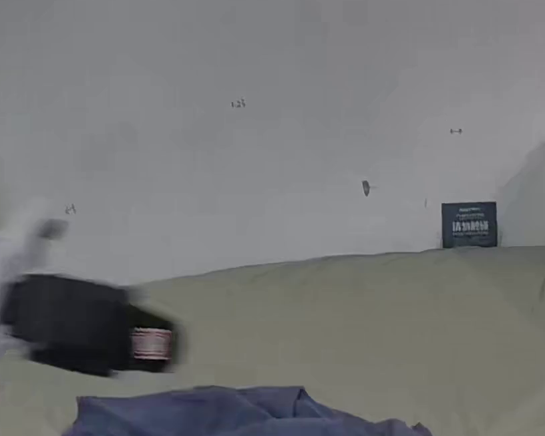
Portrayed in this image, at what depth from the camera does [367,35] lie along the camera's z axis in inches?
39.26

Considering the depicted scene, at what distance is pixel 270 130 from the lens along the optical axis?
1093 millimetres

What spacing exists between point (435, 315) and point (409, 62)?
734mm

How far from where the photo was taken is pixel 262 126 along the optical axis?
1.094m

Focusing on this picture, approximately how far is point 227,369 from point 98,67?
41.31 inches

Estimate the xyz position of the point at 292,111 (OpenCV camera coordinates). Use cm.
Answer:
(4.5, -30.4, 107.3)

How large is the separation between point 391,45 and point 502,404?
3.153ft

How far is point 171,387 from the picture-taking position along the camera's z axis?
542 millimetres

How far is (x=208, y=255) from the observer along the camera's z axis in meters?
1.189

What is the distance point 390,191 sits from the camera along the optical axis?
3.522 feet

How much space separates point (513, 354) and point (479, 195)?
0.698 meters

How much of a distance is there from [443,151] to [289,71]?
0.492 m

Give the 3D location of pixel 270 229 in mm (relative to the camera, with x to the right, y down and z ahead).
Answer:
(-7, 33, 1146)

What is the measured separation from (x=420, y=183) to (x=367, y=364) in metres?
0.697

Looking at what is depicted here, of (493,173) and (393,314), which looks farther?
(493,173)

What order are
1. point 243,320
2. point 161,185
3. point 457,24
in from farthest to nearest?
point 161,185 > point 457,24 > point 243,320

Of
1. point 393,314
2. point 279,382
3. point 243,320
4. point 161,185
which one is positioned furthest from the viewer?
point 161,185

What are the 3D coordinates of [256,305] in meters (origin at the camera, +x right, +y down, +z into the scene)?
(-0.036, 0.185, 0.806)

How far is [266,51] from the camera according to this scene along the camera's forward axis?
1048 millimetres

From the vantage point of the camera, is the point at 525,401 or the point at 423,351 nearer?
the point at 525,401

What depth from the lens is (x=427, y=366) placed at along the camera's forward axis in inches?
18.31

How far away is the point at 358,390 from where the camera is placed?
1.475ft
